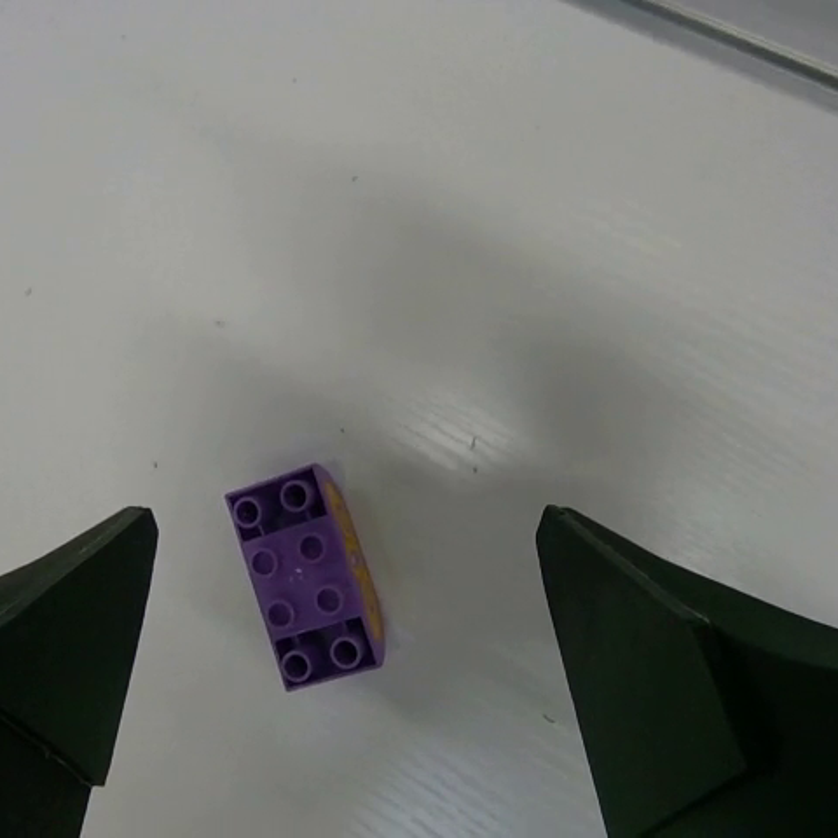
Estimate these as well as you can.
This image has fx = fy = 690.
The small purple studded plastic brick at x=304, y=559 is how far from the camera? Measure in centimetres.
The camera is 20.6cm from the small purple studded plastic brick at x=304, y=559.

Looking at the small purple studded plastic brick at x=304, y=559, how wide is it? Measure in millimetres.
35mm

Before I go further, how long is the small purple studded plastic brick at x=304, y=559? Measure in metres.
Somewhere around 0.063m.

